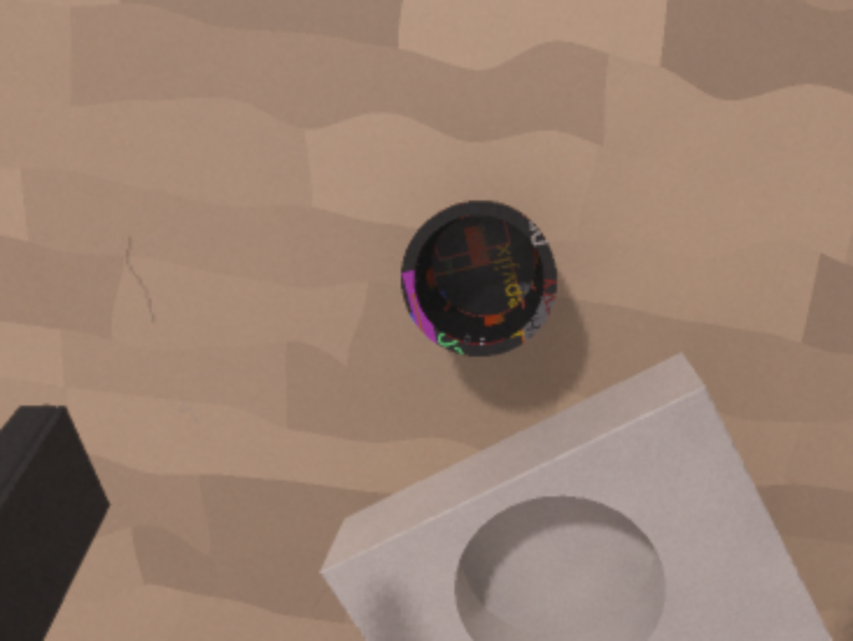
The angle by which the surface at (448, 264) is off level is 0°.
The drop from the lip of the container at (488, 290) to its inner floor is 1.9 centimeters.
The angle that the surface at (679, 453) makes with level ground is 0°.
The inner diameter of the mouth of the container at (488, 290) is 2.6 centimeters.
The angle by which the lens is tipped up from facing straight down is 15°.
